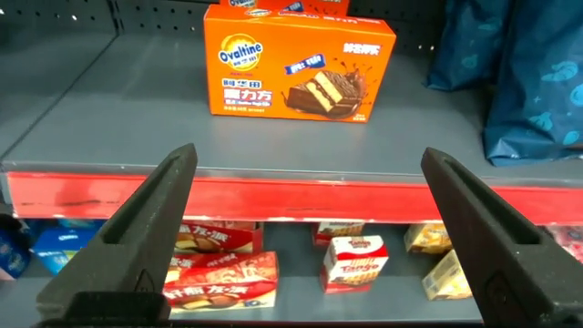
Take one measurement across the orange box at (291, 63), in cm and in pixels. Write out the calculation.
True span ~ 17.3 cm
Endpoints: (207, 59), (384, 69)
Span in the image = sqrt((384 - 207)**2 + (69 - 59)**2) = 177 px
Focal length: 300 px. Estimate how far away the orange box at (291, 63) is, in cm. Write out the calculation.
Depth = focal length * true span / span in the image = 300 * 17.3 / 177 = 29.3 cm
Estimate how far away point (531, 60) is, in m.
0.29
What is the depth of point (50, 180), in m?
0.25
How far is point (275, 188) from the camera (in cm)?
27.1
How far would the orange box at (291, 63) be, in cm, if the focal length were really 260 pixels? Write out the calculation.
Depth = focal length * true span / span in the image = 260 * 17.3 / 177 = 25.4 cm
